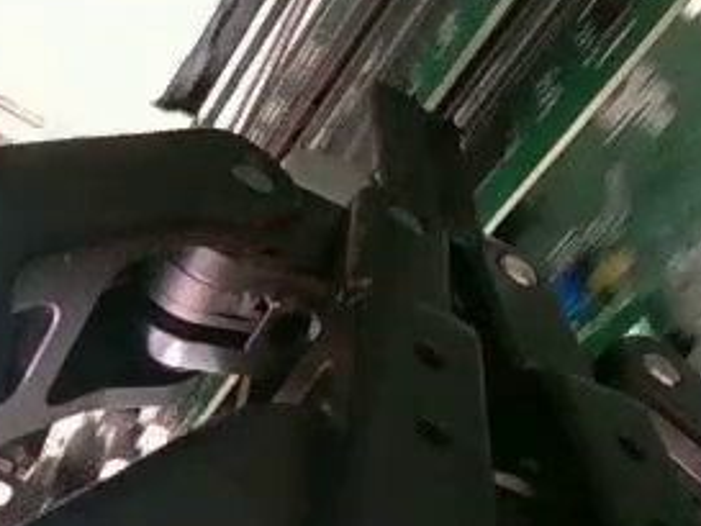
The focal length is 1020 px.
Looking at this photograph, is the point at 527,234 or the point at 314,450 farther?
the point at 527,234

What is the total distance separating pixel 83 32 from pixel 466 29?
7.0 centimetres

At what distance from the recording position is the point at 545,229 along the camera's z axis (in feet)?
0.70

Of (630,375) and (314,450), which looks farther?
(630,375)

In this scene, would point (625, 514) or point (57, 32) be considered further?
point (57, 32)

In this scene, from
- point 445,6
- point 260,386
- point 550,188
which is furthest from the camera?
point 550,188

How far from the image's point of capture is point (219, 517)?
3.04 inches

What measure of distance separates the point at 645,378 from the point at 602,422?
0.02m

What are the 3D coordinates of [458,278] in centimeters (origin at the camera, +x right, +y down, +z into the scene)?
(1.4, 0.2, 13.3)

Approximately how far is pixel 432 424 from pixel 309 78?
11.6cm

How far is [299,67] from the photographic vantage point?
19.1cm

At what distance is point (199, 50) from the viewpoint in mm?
186

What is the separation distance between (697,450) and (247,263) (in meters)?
0.05

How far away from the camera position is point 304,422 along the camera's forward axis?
0.298 feet

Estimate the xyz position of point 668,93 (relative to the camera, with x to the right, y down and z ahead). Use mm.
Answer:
(61, -32, 194)

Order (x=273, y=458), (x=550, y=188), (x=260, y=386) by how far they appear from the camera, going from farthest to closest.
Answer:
(x=550, y=188)
(x=260, y=386)
(x=273, y=458)

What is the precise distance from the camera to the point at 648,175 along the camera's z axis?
0.20 meters

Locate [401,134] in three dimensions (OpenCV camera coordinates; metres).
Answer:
(0.008, -0.019, 0.153)

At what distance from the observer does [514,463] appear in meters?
0.10

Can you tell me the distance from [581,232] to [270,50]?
0.07 meters

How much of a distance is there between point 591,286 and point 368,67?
6.5 cm

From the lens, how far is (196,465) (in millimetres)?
81

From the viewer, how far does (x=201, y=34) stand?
18.4 cm
